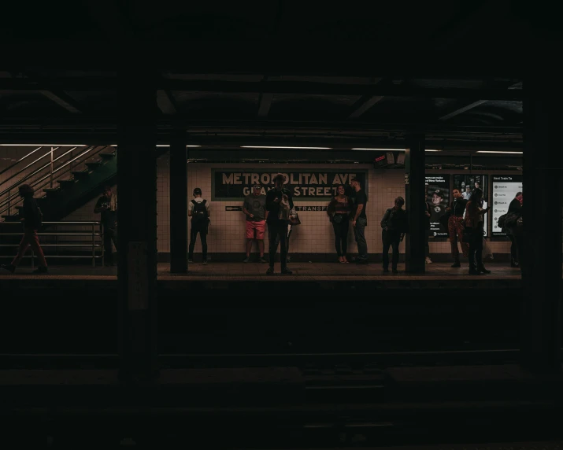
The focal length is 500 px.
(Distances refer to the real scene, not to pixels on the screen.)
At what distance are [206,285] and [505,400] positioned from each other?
5645mm

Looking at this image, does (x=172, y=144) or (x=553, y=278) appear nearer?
(x=553, y=278)

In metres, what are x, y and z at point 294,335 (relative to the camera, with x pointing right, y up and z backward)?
(0.19, -1.57, -7.14)

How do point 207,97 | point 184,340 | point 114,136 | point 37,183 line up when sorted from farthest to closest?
point 37,183 > point 114,136 > point 207,97 > point 184,340

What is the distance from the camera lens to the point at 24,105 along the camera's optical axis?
8.22 m

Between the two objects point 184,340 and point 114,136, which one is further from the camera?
point 114,136

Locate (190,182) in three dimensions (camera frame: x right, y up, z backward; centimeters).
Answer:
(-241, 112, -1340)

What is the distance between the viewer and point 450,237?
12531 millimetres

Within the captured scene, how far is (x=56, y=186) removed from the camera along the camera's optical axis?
14.0 metres

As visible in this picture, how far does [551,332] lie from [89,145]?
30.3 ft

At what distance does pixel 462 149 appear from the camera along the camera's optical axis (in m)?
12.2

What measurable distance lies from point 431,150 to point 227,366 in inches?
339

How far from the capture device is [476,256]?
10.9 m

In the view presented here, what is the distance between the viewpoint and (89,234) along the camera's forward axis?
37.5 ft

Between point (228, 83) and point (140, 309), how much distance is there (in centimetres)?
234

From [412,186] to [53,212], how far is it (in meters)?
8.70

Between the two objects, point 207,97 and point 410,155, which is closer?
point 207,97

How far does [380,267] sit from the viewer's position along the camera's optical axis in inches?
479

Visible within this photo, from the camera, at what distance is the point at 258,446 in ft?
12.5

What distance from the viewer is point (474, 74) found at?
486cm

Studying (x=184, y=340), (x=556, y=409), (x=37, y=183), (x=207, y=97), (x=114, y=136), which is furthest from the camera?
(x=37, y=183)

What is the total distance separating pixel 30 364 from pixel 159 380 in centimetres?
203

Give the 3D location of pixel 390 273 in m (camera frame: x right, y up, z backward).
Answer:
(2.37, -1.06, -10.98)
